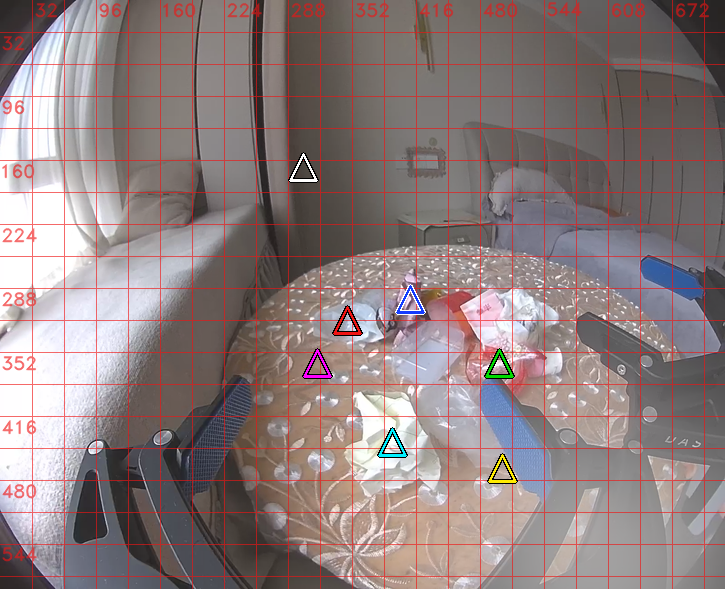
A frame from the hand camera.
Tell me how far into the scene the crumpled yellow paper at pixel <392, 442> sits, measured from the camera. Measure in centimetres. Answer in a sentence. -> Along the camera's viewing axis, the crumpled yellow paper at pixel <392, 442> is 16.2 centimetres out.
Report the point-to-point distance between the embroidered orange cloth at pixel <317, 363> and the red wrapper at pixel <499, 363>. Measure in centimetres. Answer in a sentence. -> The Euclidean distance from the embroidered orange cloth at pixel <317, 363> to the red wrapper at pixel <499, 363> measures 21.3 centimetres.
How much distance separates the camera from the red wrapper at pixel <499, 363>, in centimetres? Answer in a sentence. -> Looking through the camera, the red wrapper at pixel <499, 363> is about 25.9 centimetres away.
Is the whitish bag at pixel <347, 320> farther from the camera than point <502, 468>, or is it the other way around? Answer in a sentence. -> When the whitish bag at pixel <347, 320> and point <502, 468> are compared by camera distance, the farther is the whitish bag at pixel <347, 320>.
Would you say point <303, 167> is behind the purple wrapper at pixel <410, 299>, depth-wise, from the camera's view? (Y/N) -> Y
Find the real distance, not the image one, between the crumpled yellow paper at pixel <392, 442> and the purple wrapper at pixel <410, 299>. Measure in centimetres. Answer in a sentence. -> Between the crumpled yellow paper at pixel <392, 442> and the purple wrapper at pixel <410, 299>, the distance is 23.0 centimetres.
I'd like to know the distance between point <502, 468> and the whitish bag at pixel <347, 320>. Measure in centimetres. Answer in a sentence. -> The distance separating point <502, 468> and the whitish bag at pixel <347, 320> is roughly 24.8 centimetres.
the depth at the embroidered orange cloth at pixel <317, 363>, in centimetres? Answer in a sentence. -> The depth of the embroidered orange cloth at pixel <317, 363> is 34.0 centimetres.
